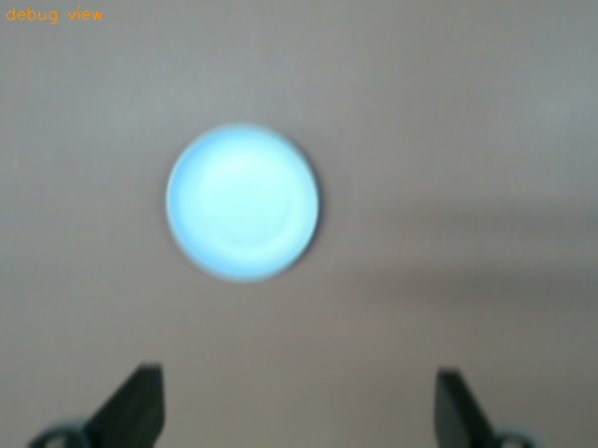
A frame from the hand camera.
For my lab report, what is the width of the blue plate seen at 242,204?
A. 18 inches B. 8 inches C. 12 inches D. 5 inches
B.
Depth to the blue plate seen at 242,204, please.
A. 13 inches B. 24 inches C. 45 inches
B.
